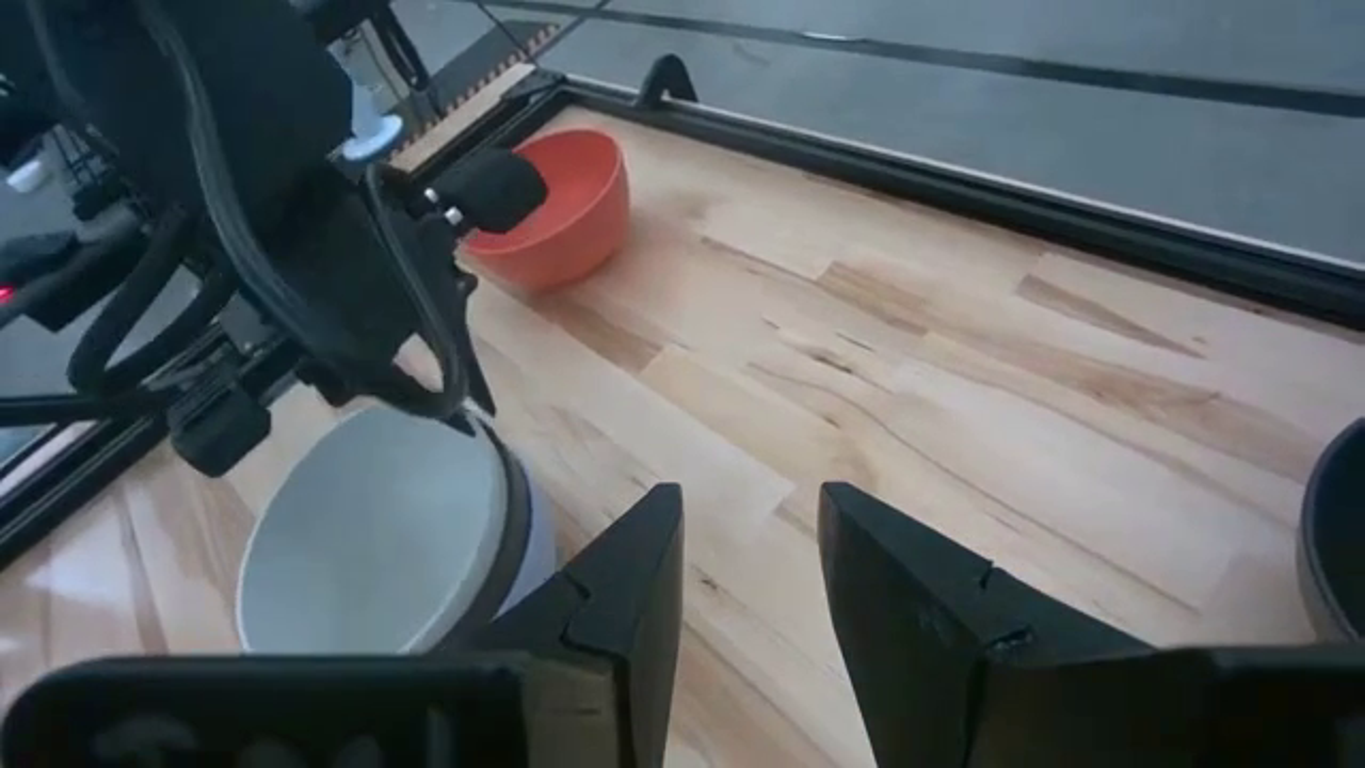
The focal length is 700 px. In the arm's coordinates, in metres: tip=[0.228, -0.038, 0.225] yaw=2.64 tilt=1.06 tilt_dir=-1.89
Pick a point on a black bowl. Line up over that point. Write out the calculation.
Black bowl: pixel (1334, 498)
Spot straight below the gripper: below the image
Offset right in the image ≈ 0.173 m
Offset up in the image ≈ 0.067 m
Image right, in the arm's axes = (cos(yaw), sin(yaw)) = (cos(2.64), sin(2.64)) = (-0.877, 0.481)
Image up, in the arm's axes = (-sin(yaw), cos(yaw)) = (-0.481, -0.877)
Move = offset right · image right + offset up · image up = 0.173 · (-0.877, 0.481) + 0.067 · (-0.481, -0.877) = (-0.184, 0.024) m
Goal = tip + move = (0.228, -0.038) + (-0.184, 0.024) = (0.044, -0.014) m
Distance to move = √((-0.184)² + 0.024²) = 0.186 m
Lined up already (within 0.02 m)? 0.186 ≥ 0.02, so no
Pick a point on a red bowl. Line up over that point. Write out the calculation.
Red bowl: pixel (566, 237)
Spot straight below the gripper: below the image
Offset right in the image ≈ -0.166 m
Offset up in the image ≈ 0.348 m
Image right, in the arm's axes = (cos(yaw), sin(yaw)) = (cos(2.64), sin(2.64)) = (-0.877, 0.481)
Image up, in the arm's axes = (-sin(yaw), cos(yaw)) = (-0.481, -0.877)
Move = offset right · image right + offset up · image up = -0.166 · (-0.877, 0.481) + 0.348 · (-0.481, -0.877) = (-0.022, -0.385) m
Goal = tip + move = (0.228, -0.038) + (-0.022, -0.385) = (0.206, -0.423) m
Distance to move = √((-0.022)² + (-0.385)²) = 0.386 m
Lined up already (within 0.02 m)? 0.386 ≥ 0.02, so no
